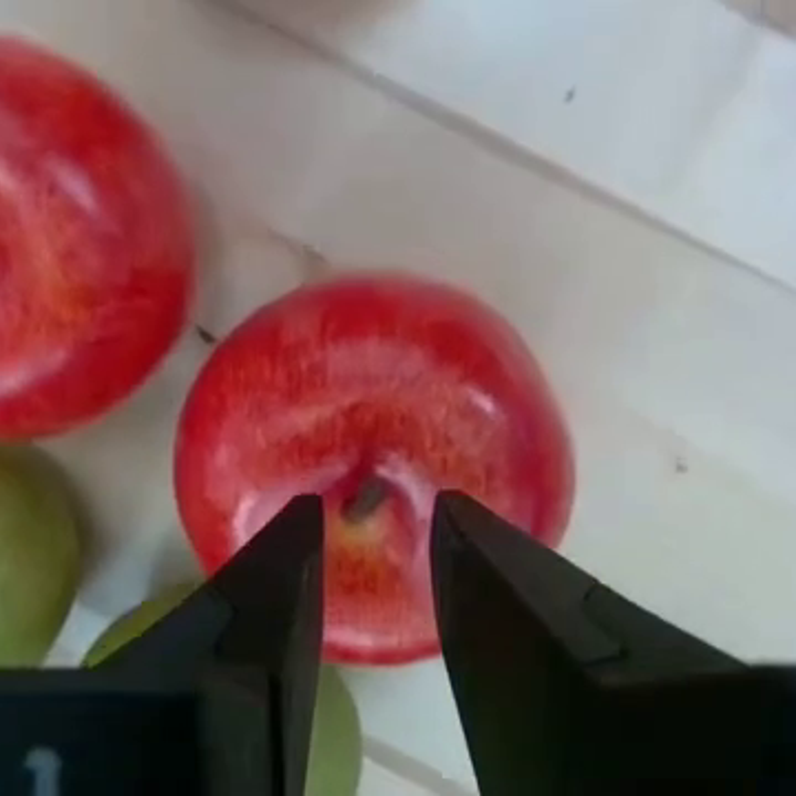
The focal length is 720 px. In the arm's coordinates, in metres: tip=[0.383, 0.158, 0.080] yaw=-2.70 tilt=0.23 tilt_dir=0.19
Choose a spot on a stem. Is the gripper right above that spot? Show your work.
Stem: at (372, 494)
Going straight down, the gripper lands at: (393, 478)
Offset right in the image ≈ -0.004 m
Offset up in the image ≈ -0.003 m
Image right, in the arm's axes = (cos(yaw), sin(yaw)) = (cos(-2.70), sin(-2.70)) = (-0.904, -0.427)
Image up, in the arm's axes = (-sin(yaw), cos(yaw)) = (0.427, -0.904)
Move = offset right × image right + offset up × image up = -0.004 × (-0.904, -0.427) + (-0.003) × (0.427, -0.904) = (0.002, 0.004) m
New position = tip + move = (0.383, 0.158) + (0.002, 0.004) = (0.385, 0.162) m
Distance to move = √(0.002² + 0.004²) = 0.004 m
Lined up (within 0.02 m)? 0.004 < 0.02, so yes
